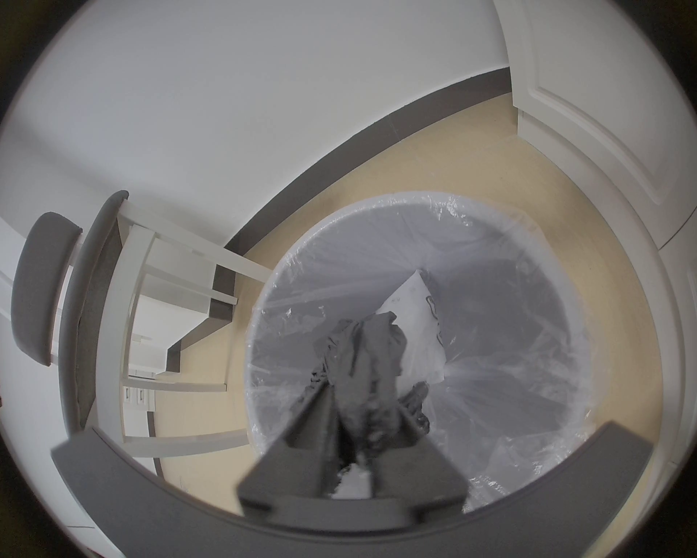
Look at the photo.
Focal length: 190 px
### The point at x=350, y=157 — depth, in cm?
50.9 centimetres

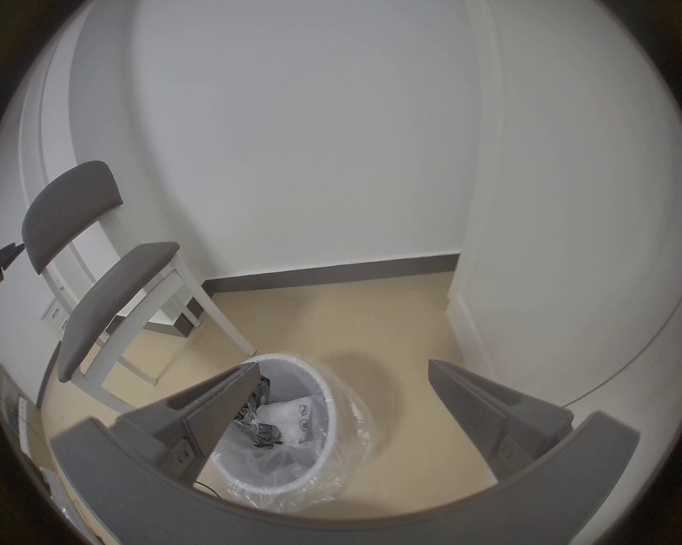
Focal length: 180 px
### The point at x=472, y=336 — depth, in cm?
37.1 centimetres

